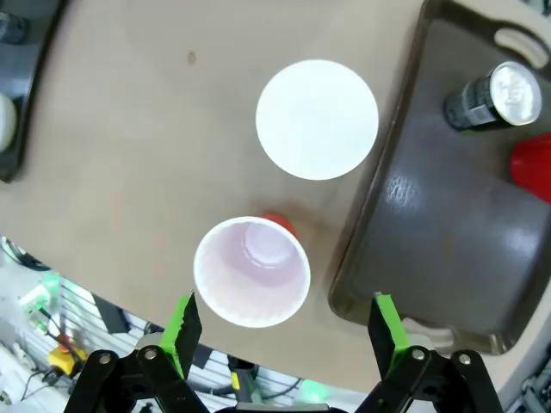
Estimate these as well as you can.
### From the viewpoint of this shot, is the cup at pixel [250, 271] under 69 centimeters away?
yes

### Please report the distance between the lens and pixel [334, 231].
34.4 centimeters

### So how far is pixel [76, 322] from the cup at pixel [250, 271]?
57.6 centimeters

### From this vantage point, how far off is pixel [234, 258]?
32.0 centimeters

### How distant is pixel [92, 385] from pixel [382, 94]?
34.0 centimeters

### Pixel [76, 322] — depth?
61.5 centimeters

